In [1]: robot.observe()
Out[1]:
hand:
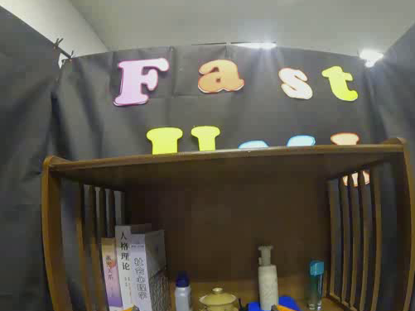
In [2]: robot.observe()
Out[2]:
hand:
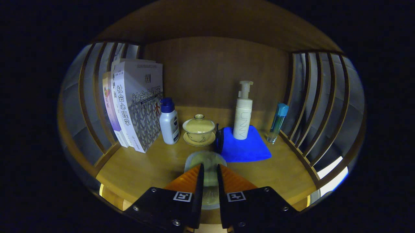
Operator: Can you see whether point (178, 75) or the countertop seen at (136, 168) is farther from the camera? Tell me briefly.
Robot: The farther one is point (178, 75).
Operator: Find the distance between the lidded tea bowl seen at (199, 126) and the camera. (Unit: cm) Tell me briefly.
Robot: Depth: 25 centimetres.
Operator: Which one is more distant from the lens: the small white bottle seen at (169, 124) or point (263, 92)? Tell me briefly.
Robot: point (263, 92)
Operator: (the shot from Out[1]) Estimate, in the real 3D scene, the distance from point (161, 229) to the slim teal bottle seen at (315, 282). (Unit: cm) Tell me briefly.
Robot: Around 42 centimetres, point to point.
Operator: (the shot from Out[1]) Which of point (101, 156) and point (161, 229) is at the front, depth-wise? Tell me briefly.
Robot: The closer one is point (161, 229).
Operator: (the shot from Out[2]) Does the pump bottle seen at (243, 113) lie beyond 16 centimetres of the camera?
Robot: Yes.
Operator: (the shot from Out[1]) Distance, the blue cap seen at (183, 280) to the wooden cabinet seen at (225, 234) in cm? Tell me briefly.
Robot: About 18 centimetres.
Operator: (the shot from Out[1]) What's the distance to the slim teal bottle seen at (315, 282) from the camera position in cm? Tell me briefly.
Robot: Depth: 53 centimetres.
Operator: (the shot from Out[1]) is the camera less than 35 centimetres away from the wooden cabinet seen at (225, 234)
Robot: No.
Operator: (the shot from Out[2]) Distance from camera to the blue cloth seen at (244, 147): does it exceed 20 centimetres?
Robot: Yes.
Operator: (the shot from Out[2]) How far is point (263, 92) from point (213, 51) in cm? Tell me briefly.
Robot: 22 centimetres
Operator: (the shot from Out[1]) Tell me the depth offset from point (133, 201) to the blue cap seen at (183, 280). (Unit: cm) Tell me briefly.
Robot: Roughly -17 centimetres.
